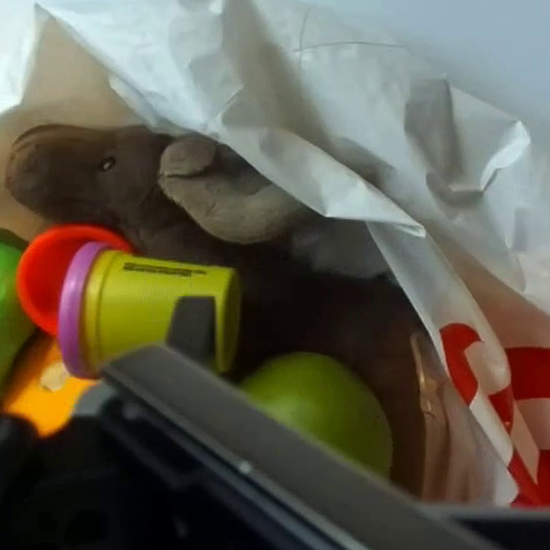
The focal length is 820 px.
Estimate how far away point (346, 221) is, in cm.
32.0
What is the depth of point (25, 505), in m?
0.097
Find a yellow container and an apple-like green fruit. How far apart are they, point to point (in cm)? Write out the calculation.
Yellow container: at (138, 286), depth ≈ 28.5 cm
Apple-like green fruit: at (303, 387), depth ≈ 29.6 cm
Gap across the image ≈ 6.8 cm
Depth gap = 29.6 - 28.5 = 1.1 cm
Distance = √(gap across the image² + depth gap²) = √(6.8² + 1.1²) = 6.9 cm
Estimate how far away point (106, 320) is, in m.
0.284
